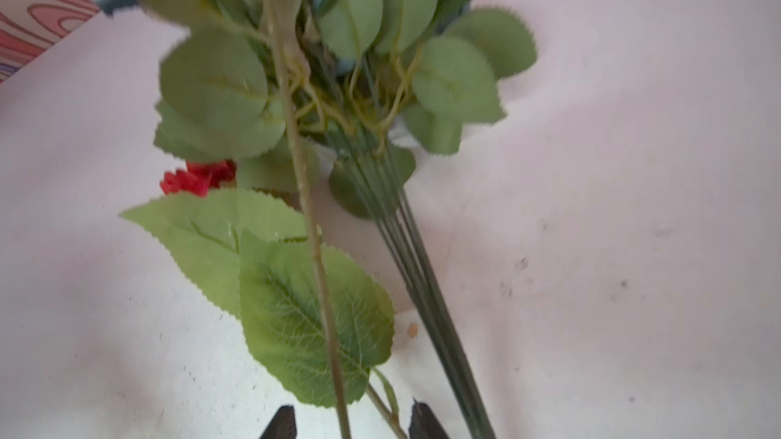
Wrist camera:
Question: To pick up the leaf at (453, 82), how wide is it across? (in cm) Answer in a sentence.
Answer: The leaf at (453, 82) has a width of 3.5 centimetres.

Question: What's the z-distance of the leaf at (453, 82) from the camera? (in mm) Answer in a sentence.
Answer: The camera is separated from the leaf at (453, 82) by 137 millimetres.

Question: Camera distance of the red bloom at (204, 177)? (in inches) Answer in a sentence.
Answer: The z-distance from the camera to the red bloom at (204, 177) is 5.6 inches.

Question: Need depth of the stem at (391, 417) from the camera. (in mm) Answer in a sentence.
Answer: The estimated depth of the stem at (391, 417) from the camera is 162 millimetres.

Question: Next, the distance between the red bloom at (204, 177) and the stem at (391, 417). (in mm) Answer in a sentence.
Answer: Going straight from the red bloom at (204, 177) to the stem at (391, 417) covers 144 millimetres.

